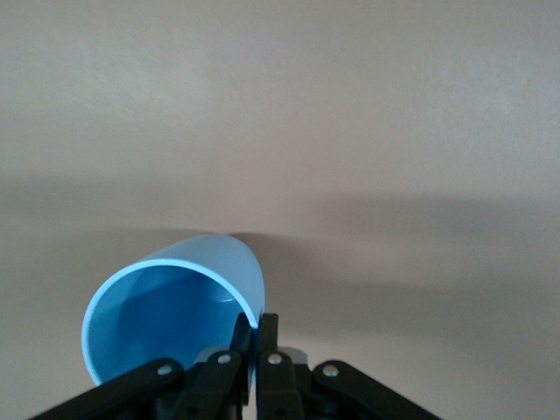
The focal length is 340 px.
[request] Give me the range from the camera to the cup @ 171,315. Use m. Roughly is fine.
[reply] 0.20 m
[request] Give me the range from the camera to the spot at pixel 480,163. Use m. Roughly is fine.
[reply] 0.23 m
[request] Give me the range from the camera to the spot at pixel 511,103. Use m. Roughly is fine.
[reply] 0.22 m
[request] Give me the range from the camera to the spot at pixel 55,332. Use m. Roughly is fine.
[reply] 0.28 m
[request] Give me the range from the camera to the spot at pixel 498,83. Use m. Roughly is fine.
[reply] 0.22 m
